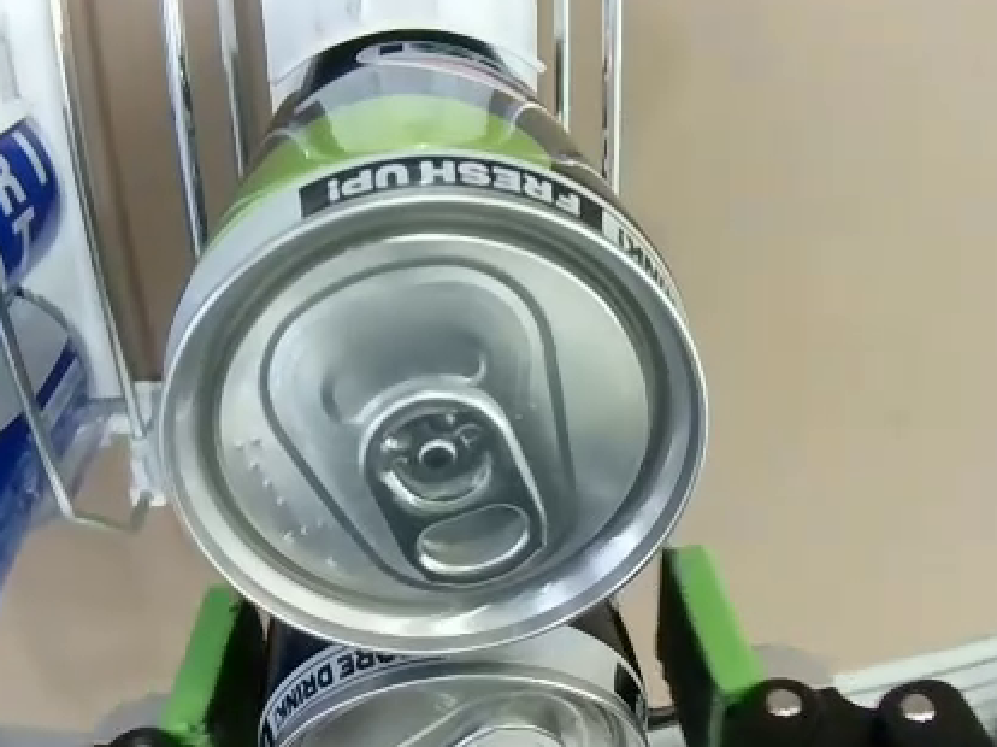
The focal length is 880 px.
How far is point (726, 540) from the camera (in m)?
0.282
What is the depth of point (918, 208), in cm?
23.0
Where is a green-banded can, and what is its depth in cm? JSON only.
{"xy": [434, 396], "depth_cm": 8.1}
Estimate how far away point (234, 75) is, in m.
0.204
